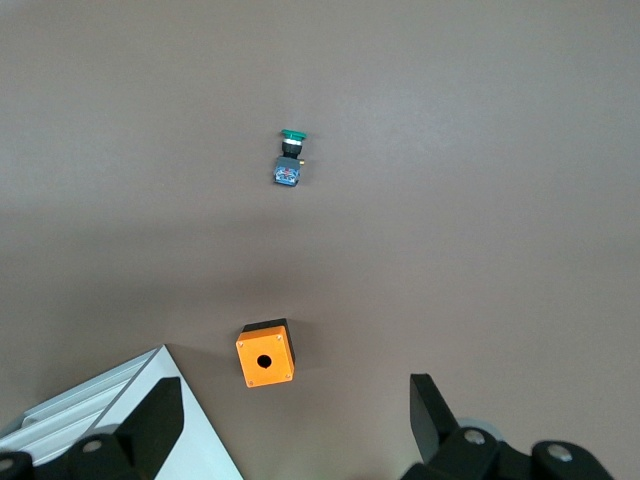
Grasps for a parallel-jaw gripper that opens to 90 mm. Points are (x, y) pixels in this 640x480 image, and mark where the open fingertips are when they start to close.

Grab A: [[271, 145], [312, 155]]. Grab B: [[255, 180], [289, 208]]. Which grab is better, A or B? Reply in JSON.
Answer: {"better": "A", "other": "misses"}

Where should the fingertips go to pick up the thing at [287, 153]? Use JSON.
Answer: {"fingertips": [[274, 154], [309, 162]]}

